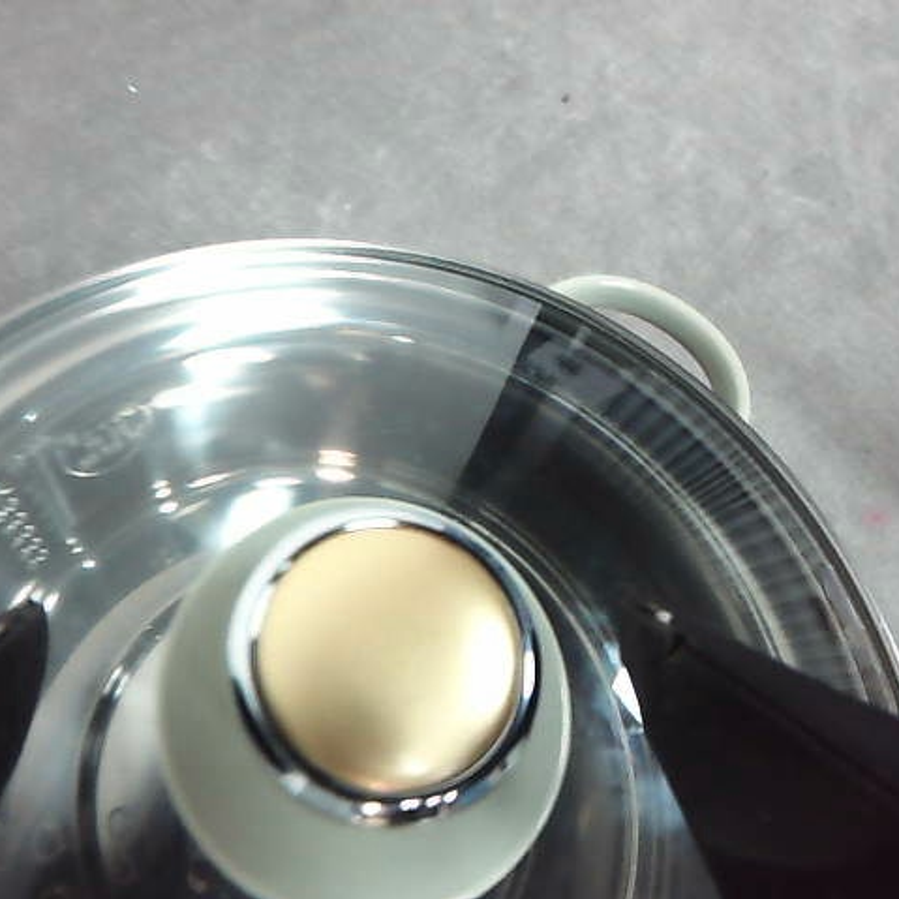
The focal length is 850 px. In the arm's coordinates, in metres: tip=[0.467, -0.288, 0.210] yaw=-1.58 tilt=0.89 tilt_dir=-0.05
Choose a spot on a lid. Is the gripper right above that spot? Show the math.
Lid: pixel (81, 464)
Where the gripper would land: (334, 624)
Gap right in the picture: about -0.061 m
Gap up in the picture: about 0.062 m
Picture right, in the arm's axes = (cos(yaw), sin(yaw)) = (cos(-1.58), sin(-1.58)) = (-0.009, -1.000)
Picture up, in the arm's axes = (-sin(yaw), cos(yaw)) = (1.000, -0.009)
Move = gap right * picture right + gap up * picture up = -0.061 * (-0.009, -1.000) + 0.062 * (1.000, -0.009) = (0.063, 0.060) m
Target = tip + move = (0.467, -0.288) + (0.063, 0.060) = (0.530, -0.228) m
Length of the move = sqrt(0.063^2 + 0.060^2) = 0.087 m
Lined up (within 0.02 m)? 0.087 >= 0.02, so no
